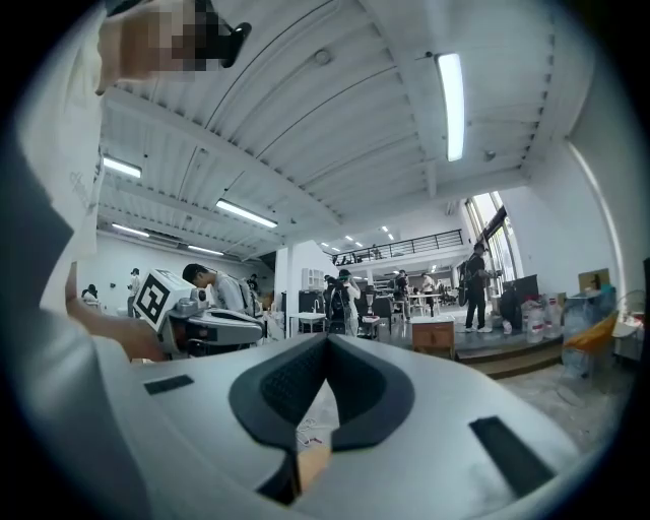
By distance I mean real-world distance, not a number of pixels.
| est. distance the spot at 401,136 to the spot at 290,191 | 1.7 m. |
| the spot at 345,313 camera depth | 2.3 m. |
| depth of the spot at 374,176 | 2.2 m. |
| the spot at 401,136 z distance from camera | 1.5 m. |
